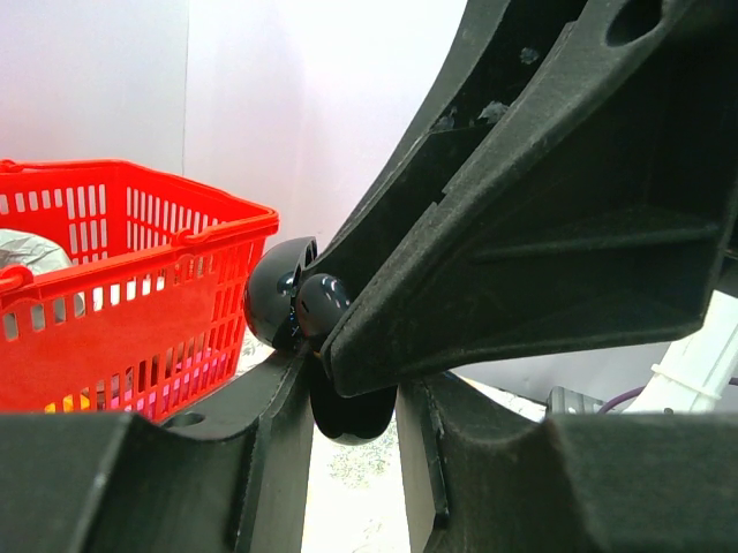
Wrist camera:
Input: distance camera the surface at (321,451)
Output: Around 528 millimeters
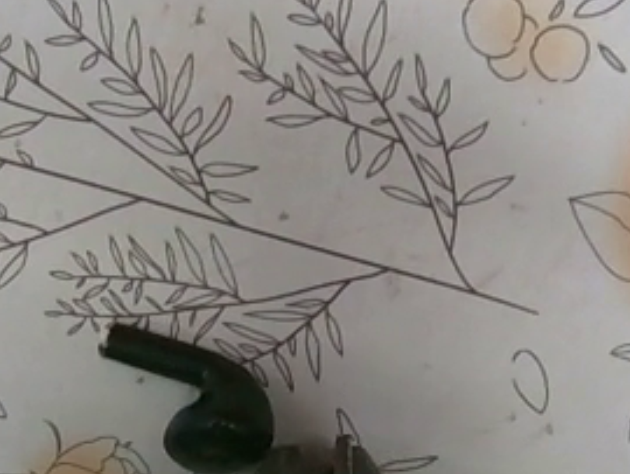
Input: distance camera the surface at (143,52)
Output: Around 142 millimeters
